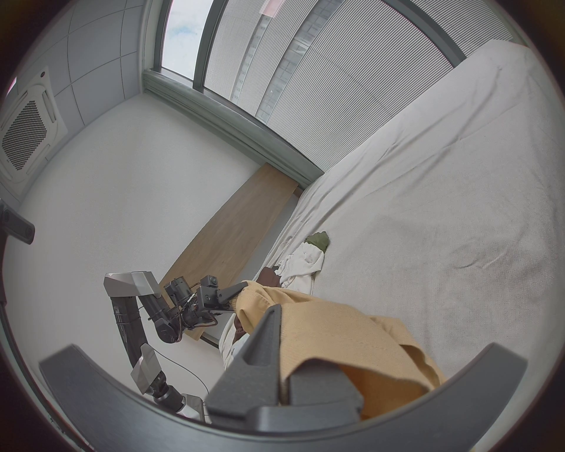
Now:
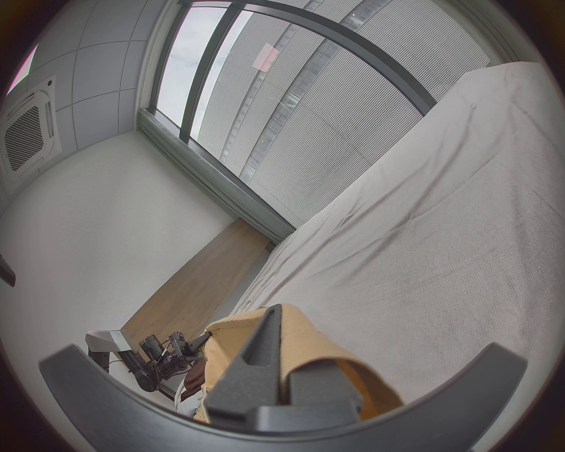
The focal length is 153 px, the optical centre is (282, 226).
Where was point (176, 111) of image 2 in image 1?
[184, 64]
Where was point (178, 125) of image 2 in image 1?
[190, 78]
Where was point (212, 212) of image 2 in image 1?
[238, 159]
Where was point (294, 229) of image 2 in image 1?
[323, 171]
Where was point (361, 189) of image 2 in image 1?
[401, 125]
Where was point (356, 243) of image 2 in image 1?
[411, 162]
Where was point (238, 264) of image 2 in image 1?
[270, 207]
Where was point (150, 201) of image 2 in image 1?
[172, 155]
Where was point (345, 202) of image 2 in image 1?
[383, 137]
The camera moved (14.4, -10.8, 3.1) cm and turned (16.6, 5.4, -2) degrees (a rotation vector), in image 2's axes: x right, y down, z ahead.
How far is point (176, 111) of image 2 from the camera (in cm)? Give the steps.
In image 1: (184, 64)
Lens distortion: too large to triangulate
Estimated depth ~ 127.8 cm
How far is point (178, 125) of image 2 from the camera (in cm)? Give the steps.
In image 1: (190, 78)
Lens distortion: too large to triangulate
Estimated depth ~ 137.9 cm
